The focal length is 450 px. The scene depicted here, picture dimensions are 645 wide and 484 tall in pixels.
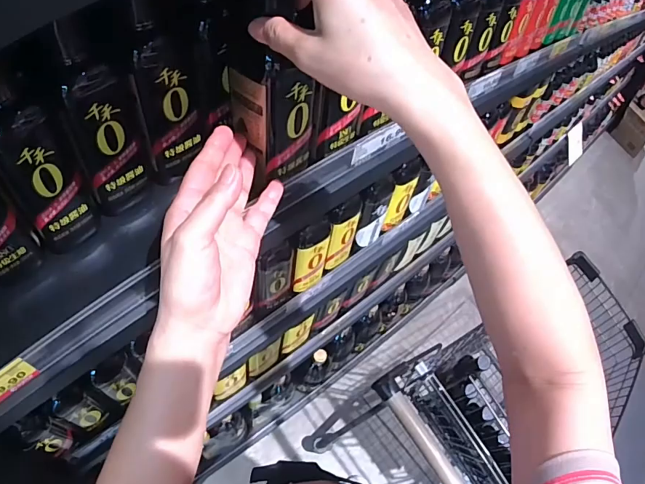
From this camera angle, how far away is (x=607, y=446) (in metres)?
0.231

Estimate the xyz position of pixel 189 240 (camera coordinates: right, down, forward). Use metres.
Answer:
(-0.084, -0.002, 0.274)

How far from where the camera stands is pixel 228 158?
351mm

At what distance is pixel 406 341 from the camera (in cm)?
157.1

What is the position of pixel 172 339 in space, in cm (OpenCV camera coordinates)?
(-10.2, 6.6, 28.8)

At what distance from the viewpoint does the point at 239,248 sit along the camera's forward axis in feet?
1.077

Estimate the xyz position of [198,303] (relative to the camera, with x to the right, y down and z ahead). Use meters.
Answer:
(-0.080, 0.039, 0.282)

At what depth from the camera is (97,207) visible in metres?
0.382

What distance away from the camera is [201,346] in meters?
0.295

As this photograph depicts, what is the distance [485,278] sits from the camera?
0.277m

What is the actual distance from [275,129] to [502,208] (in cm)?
19.2

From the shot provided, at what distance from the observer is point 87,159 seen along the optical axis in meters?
0.332

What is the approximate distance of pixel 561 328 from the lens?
26.2 centimetres
